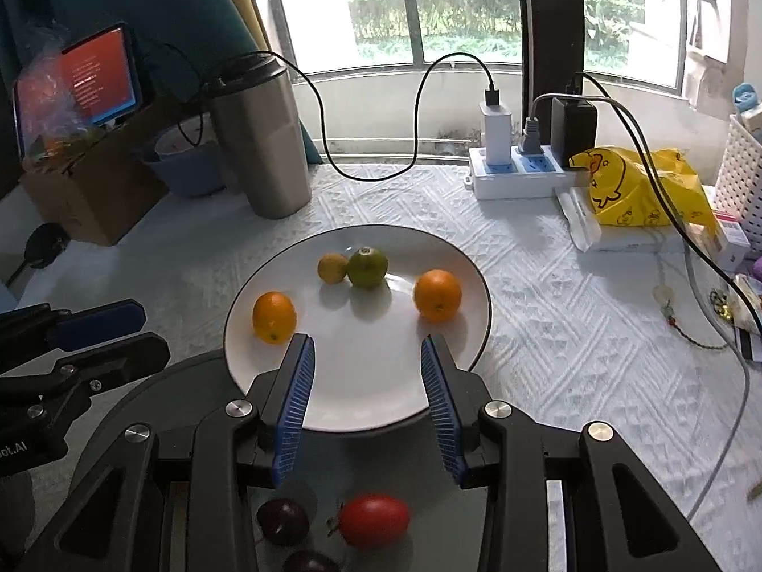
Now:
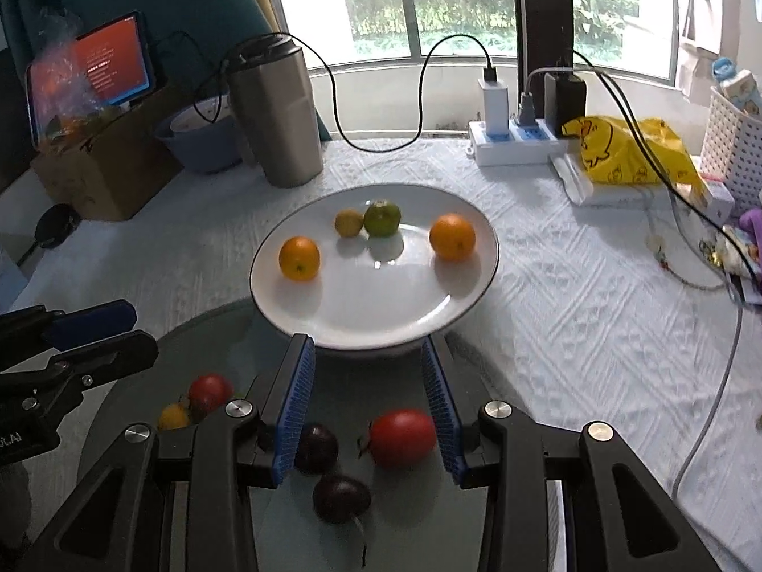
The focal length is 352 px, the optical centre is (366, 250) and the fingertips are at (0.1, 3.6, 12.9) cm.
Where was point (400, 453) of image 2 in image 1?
[370, 536]
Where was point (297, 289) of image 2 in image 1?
[271, 352]
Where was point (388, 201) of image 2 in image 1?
[374, 249]
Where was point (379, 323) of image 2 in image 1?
[357, 394]
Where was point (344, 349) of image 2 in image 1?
[320, 430]
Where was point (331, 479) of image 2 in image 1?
[302, 554]
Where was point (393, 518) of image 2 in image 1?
out of view
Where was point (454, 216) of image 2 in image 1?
[440, 272]
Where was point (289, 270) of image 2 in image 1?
[262, 333]
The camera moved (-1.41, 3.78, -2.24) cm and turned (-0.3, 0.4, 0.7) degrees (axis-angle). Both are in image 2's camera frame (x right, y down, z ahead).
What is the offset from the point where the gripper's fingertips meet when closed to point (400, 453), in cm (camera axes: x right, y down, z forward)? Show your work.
Same point in image 1: (370, 536)
Lens distortion: too large to triangulate
Depth ≈ 14.4 cm
Right of the camera ≈ 1.6 cm
Down from the camera ≈ 9.5 cm
From the fingertips = (right, down, depth) - fingertips = (1.6, 9.5, 14.4) - (0.1, 3.6, 12.9) = (1.5, 5.9, 1.5) cm
Between the fingers? no
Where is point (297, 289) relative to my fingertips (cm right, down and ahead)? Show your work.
Same point in image 1: (271, 352)
Lens distortion: small
Corrected for the turn = (271, 352) rotated by (0.3, -0.4, -0.7) degrees = (270, 351)
Shift in y = 351 - 289 = 62 px
Pixels from centre = 351 - 250 = 101 px
Depth = (focal length * move down - pixels from centre * move ahead) / shift = (352 * 3.78 - 101 * (-2.24)) / 62 = (1330.56 - (-226.24)) / 62 = 1556.8 / 62 = 25.1 cm
Right of the camera ≈ -5.1 cm
Down from the camera ≈ 2.9 cm
From the fingertips = (right, down, depth) - fingertips = (-5.1, 2.9, 25.1) - (0.1, 3.6, 12.9) = (-5.2, -0.7, 12.2) cm
Between the fingers? no
